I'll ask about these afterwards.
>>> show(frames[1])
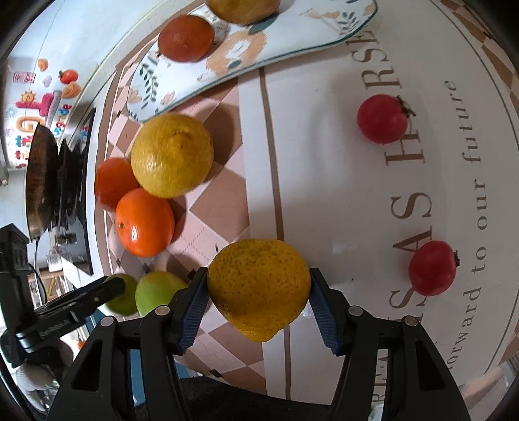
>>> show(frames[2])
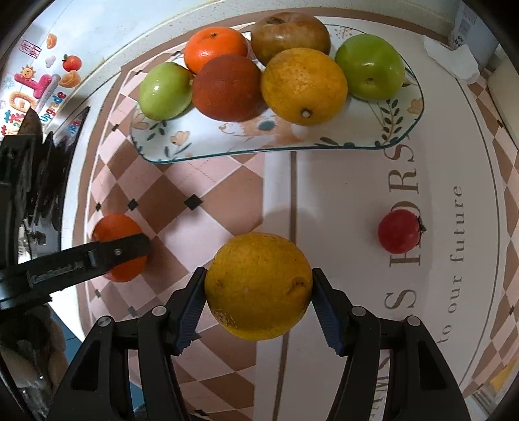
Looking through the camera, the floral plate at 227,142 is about 0.143 m away.
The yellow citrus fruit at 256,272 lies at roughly 0.083 m from the camera.
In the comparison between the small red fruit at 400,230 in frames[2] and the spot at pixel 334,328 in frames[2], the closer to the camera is the spot at pixel 334,328 in frames[2].
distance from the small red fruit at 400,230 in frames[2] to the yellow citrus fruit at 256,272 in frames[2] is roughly 0.091 m
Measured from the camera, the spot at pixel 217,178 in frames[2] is 0.161 m away.
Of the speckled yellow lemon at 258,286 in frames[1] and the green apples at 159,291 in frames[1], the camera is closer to the speckled yellow lemon.
